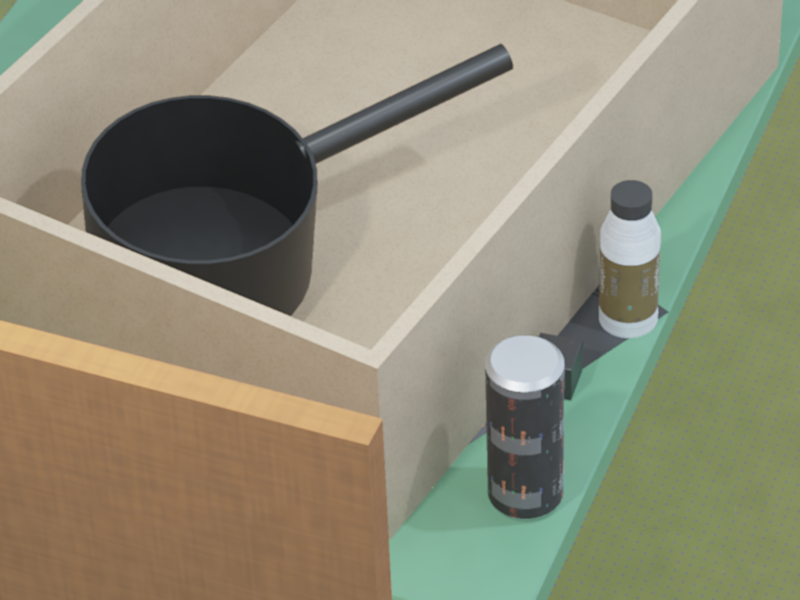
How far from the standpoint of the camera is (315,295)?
7.325 ft

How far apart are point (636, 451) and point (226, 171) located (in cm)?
101.0

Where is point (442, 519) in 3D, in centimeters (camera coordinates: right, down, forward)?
(3.0, 15.3, 206.7)

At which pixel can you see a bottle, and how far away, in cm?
(629, 262), 214.0 cm

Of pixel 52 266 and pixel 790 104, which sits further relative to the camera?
pixel 790 104

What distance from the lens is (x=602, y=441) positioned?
211.7 cm

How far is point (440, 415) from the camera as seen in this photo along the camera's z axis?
205.6 cm

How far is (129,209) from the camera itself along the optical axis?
2238 mm

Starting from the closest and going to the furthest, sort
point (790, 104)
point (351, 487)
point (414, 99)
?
1. point (351, 487)
2. point (414, 99)
3. point (790, 104)

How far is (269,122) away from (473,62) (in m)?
0.16

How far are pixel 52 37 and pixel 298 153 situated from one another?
0.669 feet

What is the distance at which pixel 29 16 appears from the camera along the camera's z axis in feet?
8.20

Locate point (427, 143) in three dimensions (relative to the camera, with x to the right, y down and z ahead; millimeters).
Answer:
(22, -124, 2356)

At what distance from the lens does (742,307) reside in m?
3.30

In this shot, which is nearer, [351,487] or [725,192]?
[351,487]

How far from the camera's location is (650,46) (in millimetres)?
2169

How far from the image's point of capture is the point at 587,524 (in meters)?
3.07

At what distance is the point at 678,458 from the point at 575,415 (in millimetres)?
1015
